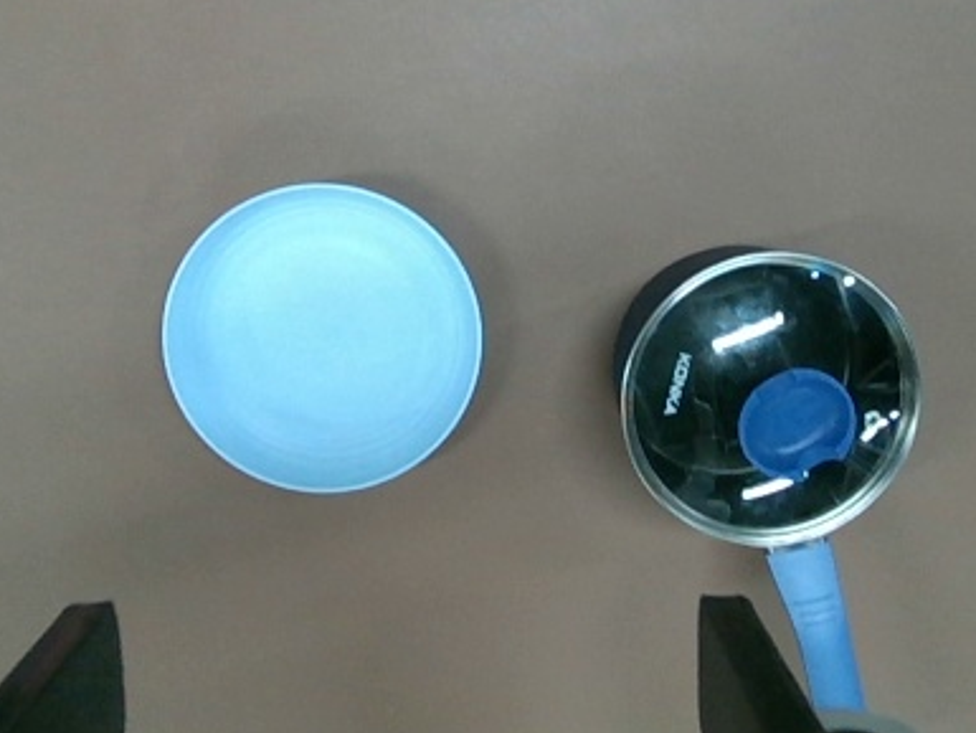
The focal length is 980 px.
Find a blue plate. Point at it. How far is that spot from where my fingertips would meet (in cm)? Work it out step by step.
Where the fingertips would meet: at (410, 617), depth ≈ 16.4 cm
Blue plate: at (325, 338), depth ≈ 63.9 cm
Ahead = object depth - fingertip depth = 63.9 - 16.4 = 47.5 cm
Right of the fingertips ≈ -8.7 cm
Down from the fingertips ≈ -0.9 cm
Total distance = sqrt(ahead^2 + right^2 + down^2) = sqrt(47.5^2 + (-8.7)^2 + (-0.9)^2) = 48.3 cm
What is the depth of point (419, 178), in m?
0.63
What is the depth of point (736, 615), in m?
0.14
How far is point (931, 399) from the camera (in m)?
0.65
